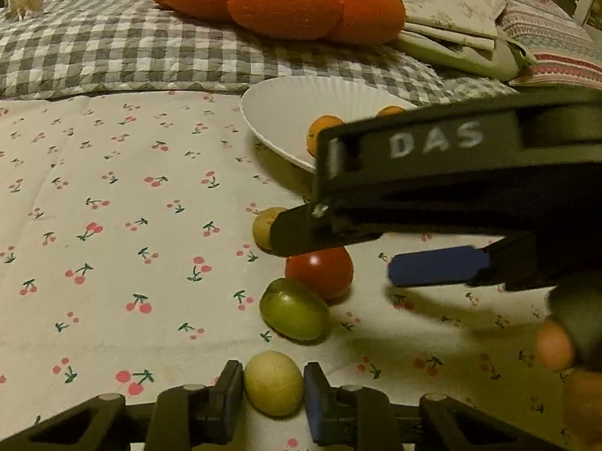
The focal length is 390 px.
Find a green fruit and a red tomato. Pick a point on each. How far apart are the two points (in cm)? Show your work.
Green fruit: pixel (295, 316), depth ~ 18.2 cm
Red tomato: pixel (320, 271), depth ~ 19.9 cm
Gap across the image ~ 2.6 cm
Depth gap = 19.9 - 18.2 = 1.7 cm
Distance = sqrt(gap across the image**2 + depth gap**2) = sqrt(2.6**2 + 1.7**2) = 3.1 cm
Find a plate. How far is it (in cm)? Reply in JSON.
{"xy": [279, 109], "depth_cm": 31.9}
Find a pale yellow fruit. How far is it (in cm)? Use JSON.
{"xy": [274, 384], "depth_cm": 14.9}
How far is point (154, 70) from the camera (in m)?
0.347
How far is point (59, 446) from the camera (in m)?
0.065
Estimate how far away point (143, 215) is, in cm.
24.1
